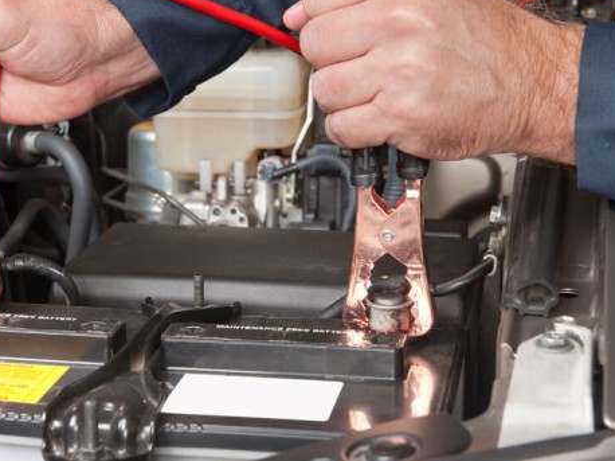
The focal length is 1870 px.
1. Give the depth of the spot at 427,38 relative to the camera.
Options: 90.4 cm | 63.0 cm | 129.8 cm
90.4 cm
2. Not the pixel distance, the real one: how far is the black hose located at 77,187 from the spot at 427,38?
Options: 18.6 cm | 30.6 cm
30.6 cm
3. the spot at 363,374 or the black hose located at 77,187 nearer to camera
Options: the spot at 363,374 | the black hose located at 77,187
the spot at 363,374
4. Where along the depth axis is the spot at 608,82, counting from the camera?
Options: 91.5 cm | 282.3 cm | 160.7 cm | 495.8 cm
91.5 cm
5. Find the depth of the spot at 465,129.
Options: 92.9 cm | 63.0 cm | 137.0 cm
92.9 cm
